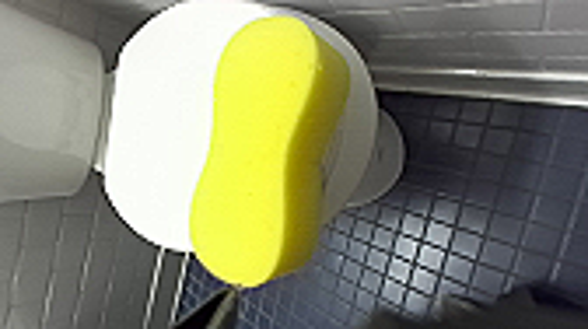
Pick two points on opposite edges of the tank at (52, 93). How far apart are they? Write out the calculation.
Actual size ≈ 28.5 cm
Edges: (52, 29), (52, 194)
Apparent size = 194 − 29 = 165 px
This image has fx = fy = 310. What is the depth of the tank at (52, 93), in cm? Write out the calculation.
Distance from the camera = focal length × actual size / apparent size = 310 × 28.5 / 165 = 53.5 cm
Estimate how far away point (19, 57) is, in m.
0.475
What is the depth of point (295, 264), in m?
0.267
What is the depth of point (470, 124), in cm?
61.0
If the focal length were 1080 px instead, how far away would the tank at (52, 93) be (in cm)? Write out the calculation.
Distance from the camera = focal length × actual size / apparent size = 1080 × 28.5 / 165 = 186.5 cm
